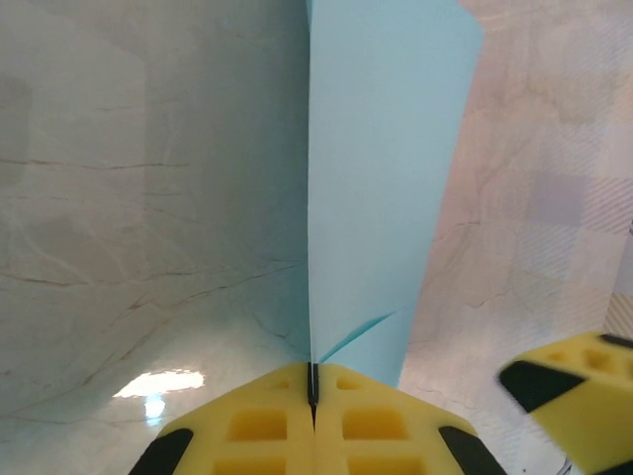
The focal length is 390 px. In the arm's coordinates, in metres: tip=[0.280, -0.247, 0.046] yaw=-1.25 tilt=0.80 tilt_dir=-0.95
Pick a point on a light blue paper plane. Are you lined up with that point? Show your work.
Light blue paper plane: pixel (392, 63)
Where the gripper would land if it went straight down: (243, 343)
Gap right in the picture ≈ 0.063 m
Gap up in the picture ≈ 0.083 m
Picture right, in the arm's axes = (cos(yaw), sin(yaw)) = (cos(-1.25), sin(-1.25)) = (0.315, -0.949)
Picture up, in the arm's axes = (-sin(yaw), cos(yaw)) = (0.949, 0.315)
Move = gap right × picture right + gap up × picture up = 0.063 × (0.315, -0.949) + 0.083 × (0.949, 0.315) = (0.099, -0.034) m
Target = tip + move = (0.280, -0.247) + (0.099, -0.034) = (0.379, -0.281) m
Distance to move = √(0.099² + (-0.034)²) = 0.105 m
Lined up (within 0.02 m)? 0.105 ≥ 0.02, so no
